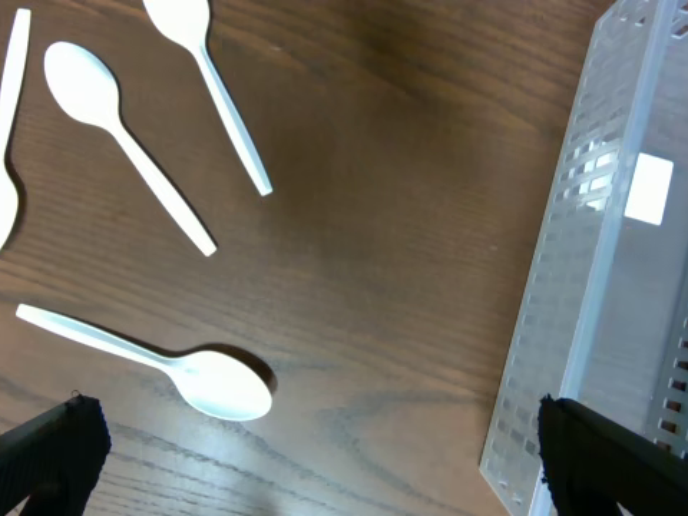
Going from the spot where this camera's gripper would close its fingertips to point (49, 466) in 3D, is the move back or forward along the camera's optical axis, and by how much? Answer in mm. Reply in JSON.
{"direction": "back", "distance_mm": 20}

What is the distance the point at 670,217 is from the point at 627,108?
0.400 ft

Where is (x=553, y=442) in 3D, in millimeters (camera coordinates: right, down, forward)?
(40, 36, 91)

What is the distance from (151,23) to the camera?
288mm

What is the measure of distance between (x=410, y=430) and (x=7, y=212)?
285mm

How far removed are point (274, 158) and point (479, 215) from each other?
13.9 cm

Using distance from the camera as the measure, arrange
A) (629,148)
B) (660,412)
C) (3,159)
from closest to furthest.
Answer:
(629,148) < (3,159) < (660,412)

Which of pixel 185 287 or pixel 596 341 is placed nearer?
pixel 185 287

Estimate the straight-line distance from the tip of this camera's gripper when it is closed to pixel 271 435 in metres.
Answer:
0.213

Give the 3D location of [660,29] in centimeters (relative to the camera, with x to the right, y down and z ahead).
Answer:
(15.8, -11.4, 24.0)

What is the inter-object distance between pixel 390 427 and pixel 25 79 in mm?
318

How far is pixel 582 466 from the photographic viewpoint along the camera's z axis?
82 mm

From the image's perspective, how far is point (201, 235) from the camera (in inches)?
11.29

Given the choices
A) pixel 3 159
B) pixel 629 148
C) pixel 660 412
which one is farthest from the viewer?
pixel 660 412

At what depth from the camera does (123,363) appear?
0.916 ft

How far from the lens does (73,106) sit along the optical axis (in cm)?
28.0

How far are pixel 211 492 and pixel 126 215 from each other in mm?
180

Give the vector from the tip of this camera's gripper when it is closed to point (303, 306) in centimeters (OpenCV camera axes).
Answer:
(-2.0, -0.3, 20.0)

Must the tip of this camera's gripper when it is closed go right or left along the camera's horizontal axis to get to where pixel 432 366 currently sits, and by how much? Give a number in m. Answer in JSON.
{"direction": "right", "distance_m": 0.063}

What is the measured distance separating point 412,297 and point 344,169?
93mm

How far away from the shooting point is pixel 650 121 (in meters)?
0.327

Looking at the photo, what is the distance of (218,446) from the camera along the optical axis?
28.5cm

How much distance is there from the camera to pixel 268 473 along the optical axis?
0.288 metres

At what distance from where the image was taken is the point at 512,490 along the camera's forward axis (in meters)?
0.254

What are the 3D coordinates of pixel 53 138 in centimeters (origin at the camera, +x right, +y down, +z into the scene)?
(-18.1, -7.5, 27.9)

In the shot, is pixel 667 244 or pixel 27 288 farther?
pixel 667 244

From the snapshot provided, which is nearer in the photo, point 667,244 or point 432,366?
point 432,366
